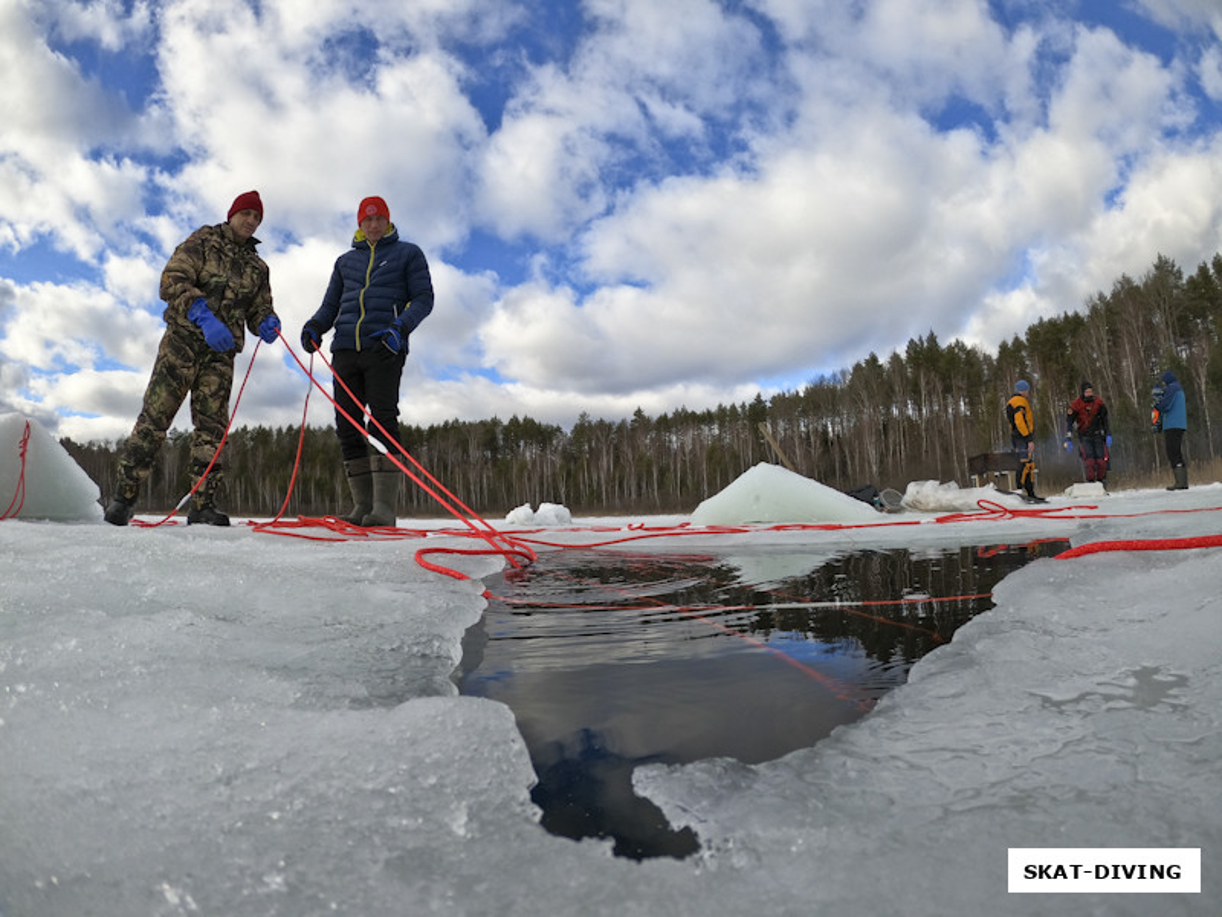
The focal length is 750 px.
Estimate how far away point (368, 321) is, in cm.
398.7
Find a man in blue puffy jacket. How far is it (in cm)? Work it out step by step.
Position in the image: (371, 350)
Endpoints: (365, 524), (378, 197)
Apparent size = √((378 - 365)² + (524 - 197)²) = 327 px
Actual size ≈ 177.0 cm
Distance = focal length · actual size / apparent size = 750 · 177.0 / 327 = 406.0 cm
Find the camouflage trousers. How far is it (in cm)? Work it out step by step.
Position in the image: (167, 401)
Endpoints: (133, 502), (202, 335)
Apparent size = √((202 - 133)² + (502 - 335)²) = 181 px
Actual size ≈ 90.6 cm
Distance = focal length · actual size / apparent size = 750 · 90.6 / 181 = 375.4 cm
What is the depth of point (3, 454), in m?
4.15
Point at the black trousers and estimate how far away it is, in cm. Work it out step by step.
Position in the image: (370, 392)
Endpoints: (362, 457), (371, 347)
Apparent size = √((371 - 362)² + (457 - 347)²) = 110 px
Actual size ≈ 58.6 cm
Distance = focal length · actual size / apparent size = 750 · 58.6 / 110 = 399.5 cm
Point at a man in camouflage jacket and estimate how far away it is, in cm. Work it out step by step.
Position in the image: (200, 353)
Endpoints: (124, 524), (249, 191)
Apparent size = √((249 - 124)² + (524 - 191)²) = 356 px
Actual size ≈ 183.9 cm
Distance = focal length · actual size / apparent size = 750 · 183.9 / 356 = 387.4 cm
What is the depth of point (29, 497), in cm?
426.2
